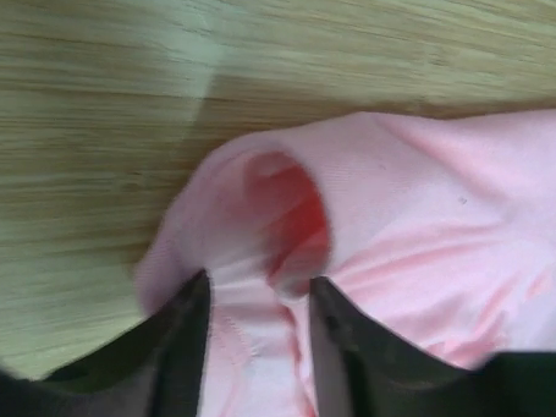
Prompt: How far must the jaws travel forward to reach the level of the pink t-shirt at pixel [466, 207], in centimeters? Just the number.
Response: 3.6

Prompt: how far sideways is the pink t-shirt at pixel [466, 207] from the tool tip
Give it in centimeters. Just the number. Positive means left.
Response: -7.7

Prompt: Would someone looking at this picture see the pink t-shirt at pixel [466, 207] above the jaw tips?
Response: yes

